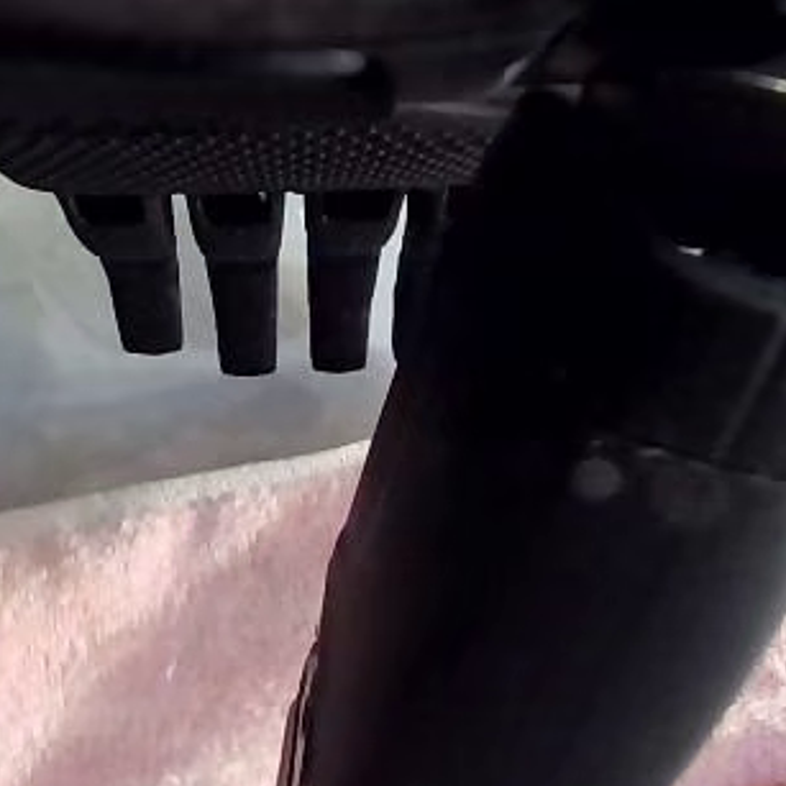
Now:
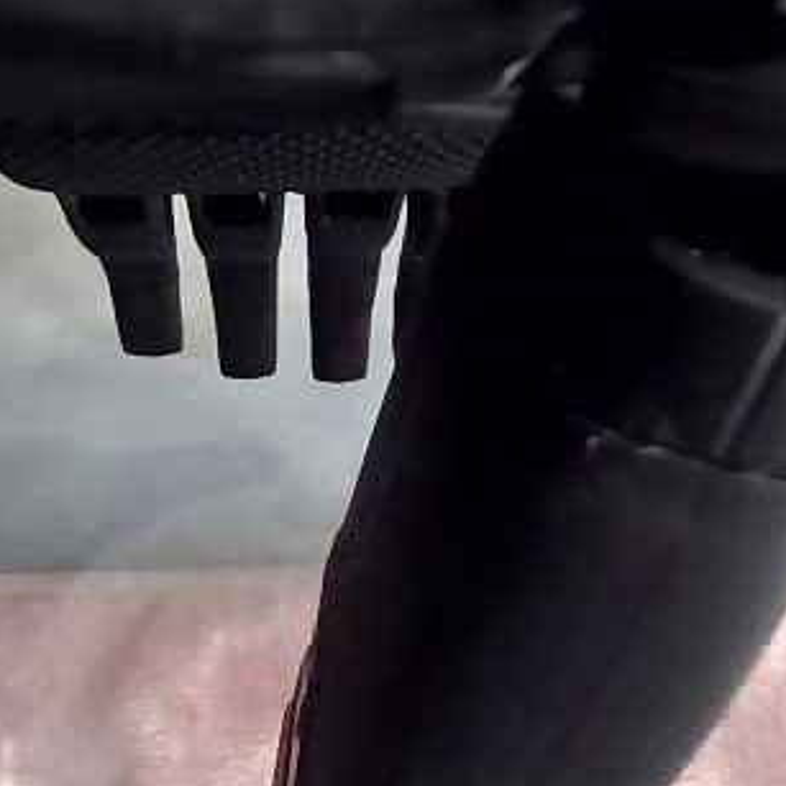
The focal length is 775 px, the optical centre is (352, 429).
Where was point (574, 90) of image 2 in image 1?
on the gripper
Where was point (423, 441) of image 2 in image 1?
on the gripper
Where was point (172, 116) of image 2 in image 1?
on the gripper
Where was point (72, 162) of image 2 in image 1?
on the gripper
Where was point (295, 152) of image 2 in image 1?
on the gripper
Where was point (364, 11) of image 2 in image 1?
on the gripper
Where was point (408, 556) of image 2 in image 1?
on the gripper
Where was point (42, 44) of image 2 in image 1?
on the gripper
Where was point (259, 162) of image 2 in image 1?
on the gripper
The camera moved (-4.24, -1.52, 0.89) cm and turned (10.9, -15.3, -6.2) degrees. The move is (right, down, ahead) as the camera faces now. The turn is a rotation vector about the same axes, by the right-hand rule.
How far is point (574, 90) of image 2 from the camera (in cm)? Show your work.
In image 1: it moves with the camera, so can't triangulate
Estimated depth ≈ 4.7 cm
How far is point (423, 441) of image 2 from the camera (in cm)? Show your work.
In image 1: it moves with the camera, so can't triangulate
Estimated depth ≈ 5.2 cm
